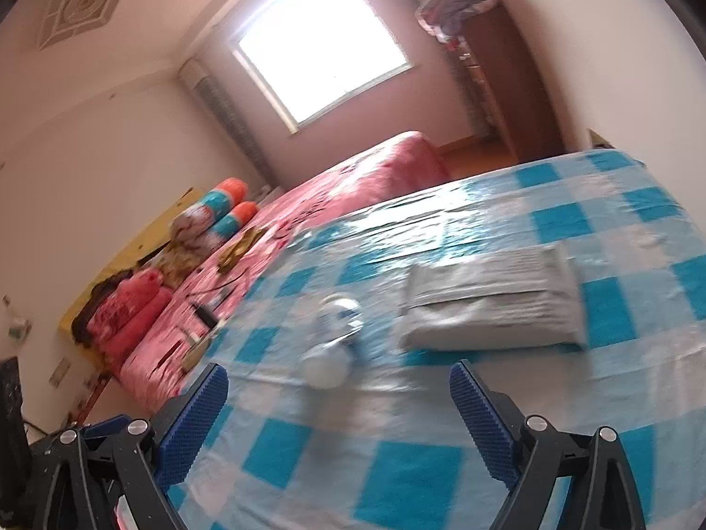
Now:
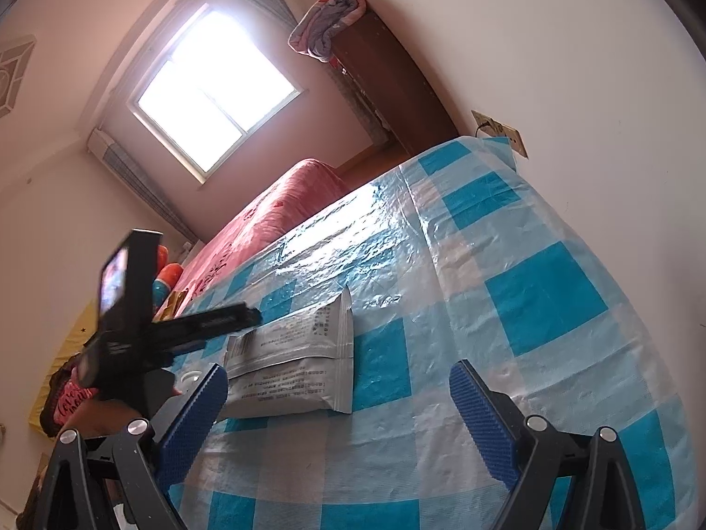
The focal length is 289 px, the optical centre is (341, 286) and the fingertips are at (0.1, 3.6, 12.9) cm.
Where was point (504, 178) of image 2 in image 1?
[666, 195]
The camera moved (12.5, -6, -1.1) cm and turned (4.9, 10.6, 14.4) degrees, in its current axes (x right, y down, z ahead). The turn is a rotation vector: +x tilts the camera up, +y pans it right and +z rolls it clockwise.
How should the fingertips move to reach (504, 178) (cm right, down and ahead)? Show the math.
Same point in image 1: (666, 195)
Lens distortion: too large to triangulate
Depth ≈ 20.3 cm
Right of the camera ≈ 13.8 cm
Down from the camera ≈ -9.1 cm
From the fingertips = (right, down, depth) - fingertips = (13.8, -9.1, 20.3) - (0.1, 3.6, 12.9) = (13.7, -12.7, 7.4) cm
Would closing now pinch that exact spot? no
